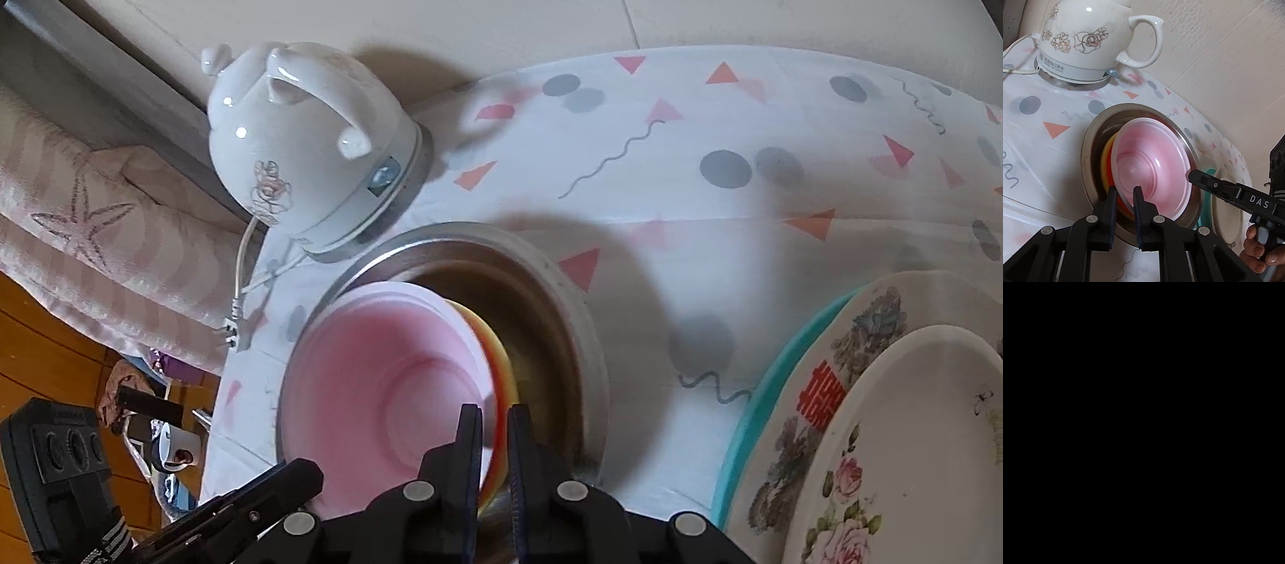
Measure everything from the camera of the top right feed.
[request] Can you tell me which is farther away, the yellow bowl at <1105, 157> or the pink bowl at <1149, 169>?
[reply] pink bowl
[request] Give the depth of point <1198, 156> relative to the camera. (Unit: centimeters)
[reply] 31.9
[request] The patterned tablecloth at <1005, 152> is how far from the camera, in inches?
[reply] 4.1
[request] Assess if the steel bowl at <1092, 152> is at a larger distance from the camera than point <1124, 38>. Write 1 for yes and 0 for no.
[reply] 0
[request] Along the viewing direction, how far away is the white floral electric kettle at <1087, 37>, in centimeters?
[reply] 13.7
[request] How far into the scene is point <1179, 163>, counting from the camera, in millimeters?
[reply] 187
